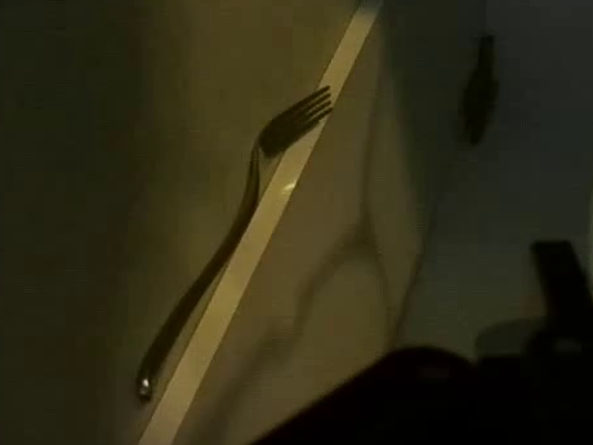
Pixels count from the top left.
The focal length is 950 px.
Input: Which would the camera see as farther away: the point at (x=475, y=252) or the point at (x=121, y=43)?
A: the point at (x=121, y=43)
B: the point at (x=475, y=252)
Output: B
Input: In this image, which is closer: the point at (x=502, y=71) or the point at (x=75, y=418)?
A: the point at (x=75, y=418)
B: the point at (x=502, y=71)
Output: A
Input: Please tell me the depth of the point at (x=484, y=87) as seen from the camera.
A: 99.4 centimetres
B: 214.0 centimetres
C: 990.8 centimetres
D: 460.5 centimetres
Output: A
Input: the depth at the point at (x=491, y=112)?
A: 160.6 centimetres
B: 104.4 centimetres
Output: B
